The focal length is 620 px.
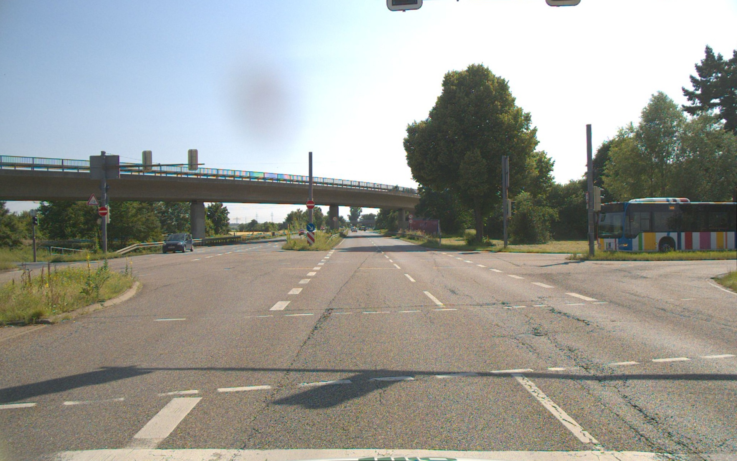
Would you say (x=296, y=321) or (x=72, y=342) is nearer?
(x=72, y=342)

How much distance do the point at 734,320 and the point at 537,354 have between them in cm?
471

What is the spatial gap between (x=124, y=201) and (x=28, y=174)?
15371 mm

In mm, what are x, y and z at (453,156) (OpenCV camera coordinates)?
(6610, -5607, 51540)

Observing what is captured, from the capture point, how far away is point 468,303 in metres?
12.9

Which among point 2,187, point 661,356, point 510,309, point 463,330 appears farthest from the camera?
point 2,187

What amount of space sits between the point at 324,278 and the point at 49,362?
12030 mm

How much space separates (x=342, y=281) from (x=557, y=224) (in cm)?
6342

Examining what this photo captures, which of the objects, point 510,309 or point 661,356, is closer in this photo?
point 661,356

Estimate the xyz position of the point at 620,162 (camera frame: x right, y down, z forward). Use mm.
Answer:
(18788, -4640, 47238)

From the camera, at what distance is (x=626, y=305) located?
40.4 feet

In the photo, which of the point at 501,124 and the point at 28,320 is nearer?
the point at 28,320

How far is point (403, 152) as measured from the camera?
5371 centimetres

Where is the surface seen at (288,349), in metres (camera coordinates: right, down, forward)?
(-1.08, 1.46, 7.75)

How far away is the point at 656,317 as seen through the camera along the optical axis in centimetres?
1077

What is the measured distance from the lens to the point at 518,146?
1992 inches

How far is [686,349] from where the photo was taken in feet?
26.2

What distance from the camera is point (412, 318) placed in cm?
1067

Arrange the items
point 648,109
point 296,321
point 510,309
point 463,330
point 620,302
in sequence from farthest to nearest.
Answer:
point 648,109
point 620,302
point 510,309
point 296,321
point 463,330

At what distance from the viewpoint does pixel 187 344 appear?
27.0 feet

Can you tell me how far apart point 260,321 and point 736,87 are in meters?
62.8

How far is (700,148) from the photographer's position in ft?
148

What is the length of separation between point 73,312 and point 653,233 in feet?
100
